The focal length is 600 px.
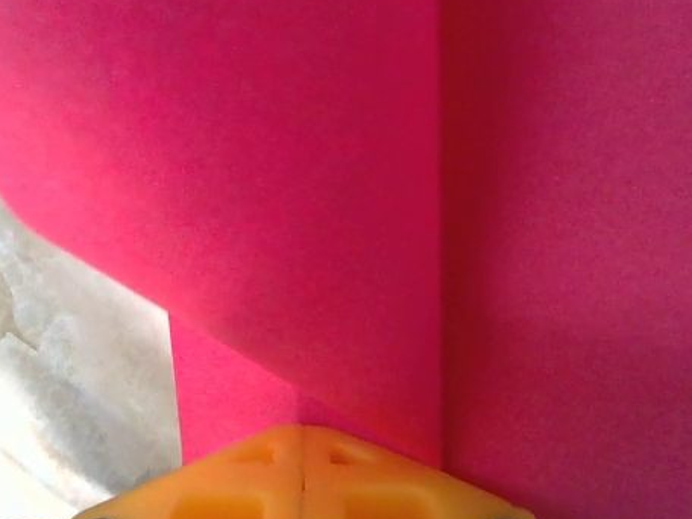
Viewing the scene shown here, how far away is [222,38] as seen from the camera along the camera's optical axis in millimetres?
68

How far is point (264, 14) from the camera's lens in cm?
6.4

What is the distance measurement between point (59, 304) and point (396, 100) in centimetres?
10.4

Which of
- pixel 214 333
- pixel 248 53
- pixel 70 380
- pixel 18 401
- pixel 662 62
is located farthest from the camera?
pixel 18 401

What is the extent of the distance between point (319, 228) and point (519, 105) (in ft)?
0.092

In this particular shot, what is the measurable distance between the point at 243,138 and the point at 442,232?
2.7 centimetres

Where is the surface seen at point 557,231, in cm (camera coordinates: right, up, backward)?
(2.0, 0.3, -5.7)

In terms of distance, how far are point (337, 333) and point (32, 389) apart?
0.424 feet

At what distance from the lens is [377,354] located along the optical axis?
0.247 feet

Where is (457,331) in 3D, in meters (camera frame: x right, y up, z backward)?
(0.012, -0.008, -0.068)

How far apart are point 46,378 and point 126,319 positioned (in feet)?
0.197

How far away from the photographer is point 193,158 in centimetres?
8.0

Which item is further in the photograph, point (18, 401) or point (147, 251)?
point (18, 401)

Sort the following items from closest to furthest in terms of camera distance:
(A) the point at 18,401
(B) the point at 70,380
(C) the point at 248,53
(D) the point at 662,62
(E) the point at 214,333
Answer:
(D) the point at 662,62 → (C) the point at 248,53 → (E) the point at 214,333 → (B) the point at 70,380 → (A) the point at 18,401

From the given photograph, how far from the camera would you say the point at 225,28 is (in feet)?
0.220

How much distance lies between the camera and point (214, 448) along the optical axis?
4.28 inches

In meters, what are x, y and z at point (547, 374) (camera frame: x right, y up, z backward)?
(0.020, -0.012, -0.063)

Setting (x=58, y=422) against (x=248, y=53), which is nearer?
(x=248, y=53)

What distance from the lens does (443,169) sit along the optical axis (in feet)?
0.202

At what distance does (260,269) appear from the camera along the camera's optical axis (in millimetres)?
81

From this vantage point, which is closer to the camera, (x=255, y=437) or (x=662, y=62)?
(x=662, y=62)

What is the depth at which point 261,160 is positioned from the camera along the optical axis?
7.3cm

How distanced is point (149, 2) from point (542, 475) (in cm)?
7.2
